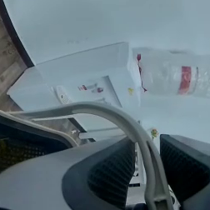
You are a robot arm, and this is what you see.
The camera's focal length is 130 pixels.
Prompt: Depth estimate for the surface at (202, 83), please.
Response: 54.0 centimetres.

Prompt: If I'm looking through this camera, how far away is the surface at (182, 18)?
Response: 51.0 centimetres.

Prompt: Checking: how far is the surface at (40, 19) from my camera right now?
Response: 66.8 centimetres.

Prompt: So which is further, the surface at (106, 58) or the surface at (30, 77)?
Response: The surface at (30, 77).

Prompt: How far back is the surface at (86, 14) relative to the surface at (197, 69), as seen by the camera?
Response: 9.1 centimetres.

